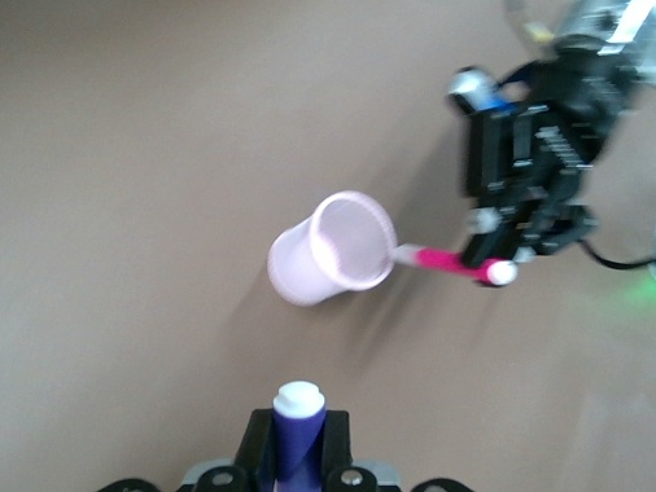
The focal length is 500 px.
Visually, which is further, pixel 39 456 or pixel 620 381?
pixel 620 381

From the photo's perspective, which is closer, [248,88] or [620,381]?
[248,88]

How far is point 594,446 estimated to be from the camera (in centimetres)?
69.8

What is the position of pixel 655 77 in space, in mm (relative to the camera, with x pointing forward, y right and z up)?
(423, 278, 144)

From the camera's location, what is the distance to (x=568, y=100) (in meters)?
0.38

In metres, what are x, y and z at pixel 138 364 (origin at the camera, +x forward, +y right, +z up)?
(0.420, -0.160, -0.100)

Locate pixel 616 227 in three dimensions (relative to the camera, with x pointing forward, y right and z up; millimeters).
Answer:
(903, 522, 34)

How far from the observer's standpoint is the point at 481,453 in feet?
1.92

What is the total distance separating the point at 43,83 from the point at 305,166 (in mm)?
266

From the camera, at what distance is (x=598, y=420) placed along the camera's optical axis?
0.72 meters

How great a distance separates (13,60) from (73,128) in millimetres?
76

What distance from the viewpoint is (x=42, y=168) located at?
0.42 meters

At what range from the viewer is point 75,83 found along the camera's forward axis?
18.15 inches

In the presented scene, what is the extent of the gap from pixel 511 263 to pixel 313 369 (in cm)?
22.3

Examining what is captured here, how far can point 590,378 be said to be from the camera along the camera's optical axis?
2.421 ft

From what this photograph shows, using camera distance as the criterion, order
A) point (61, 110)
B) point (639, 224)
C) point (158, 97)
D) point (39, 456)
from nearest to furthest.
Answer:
1. point (39, 456)
2. point (61, 110)
3. point (158, 97)
4. point (639, 224)

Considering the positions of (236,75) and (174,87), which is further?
(236,75)

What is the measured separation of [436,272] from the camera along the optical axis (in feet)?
2.07

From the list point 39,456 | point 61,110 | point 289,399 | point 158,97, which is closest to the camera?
point 289,399

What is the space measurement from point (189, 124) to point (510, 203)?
12.64 inches

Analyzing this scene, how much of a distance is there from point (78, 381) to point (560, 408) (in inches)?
23.80

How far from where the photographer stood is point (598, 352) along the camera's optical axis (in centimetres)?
76.6

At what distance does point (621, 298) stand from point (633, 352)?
0.300 feet
